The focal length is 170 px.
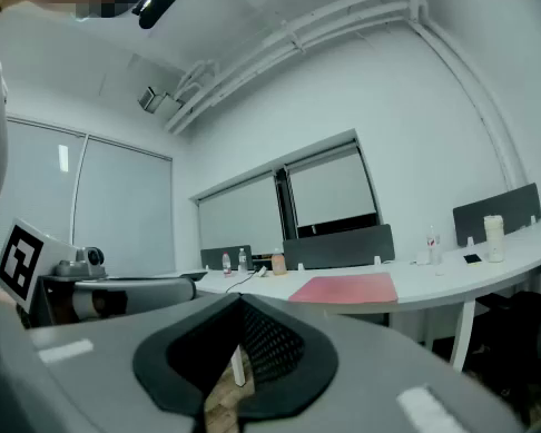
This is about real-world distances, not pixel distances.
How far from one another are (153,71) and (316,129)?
112.04 inches

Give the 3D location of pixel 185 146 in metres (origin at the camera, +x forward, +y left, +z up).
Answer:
(2.234, 1.280, 1.088)

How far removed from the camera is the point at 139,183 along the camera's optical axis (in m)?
1.590

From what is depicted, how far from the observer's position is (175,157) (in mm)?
2057

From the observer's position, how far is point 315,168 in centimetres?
154.2

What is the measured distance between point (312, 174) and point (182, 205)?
166.4cm

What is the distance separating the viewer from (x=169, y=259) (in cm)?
176.1

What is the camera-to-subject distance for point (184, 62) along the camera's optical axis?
5.827ft

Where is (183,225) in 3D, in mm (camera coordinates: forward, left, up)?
(1991, 1131, -123)

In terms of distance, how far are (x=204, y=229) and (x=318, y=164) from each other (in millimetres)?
1619

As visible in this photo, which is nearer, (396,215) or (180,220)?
(396,215)

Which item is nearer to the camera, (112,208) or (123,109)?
(112,208)

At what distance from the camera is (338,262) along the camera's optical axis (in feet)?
3.779

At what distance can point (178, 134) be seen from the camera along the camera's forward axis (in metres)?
2.157

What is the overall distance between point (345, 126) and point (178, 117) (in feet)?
6.482

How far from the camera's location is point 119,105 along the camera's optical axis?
138.6 cm

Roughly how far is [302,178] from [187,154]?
70.15 inches

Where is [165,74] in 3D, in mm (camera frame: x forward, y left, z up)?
(1995, 1724, 2507)

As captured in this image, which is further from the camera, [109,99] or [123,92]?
[123,92]

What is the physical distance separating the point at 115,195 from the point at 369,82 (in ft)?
8.836

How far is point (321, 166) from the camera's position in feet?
4.972
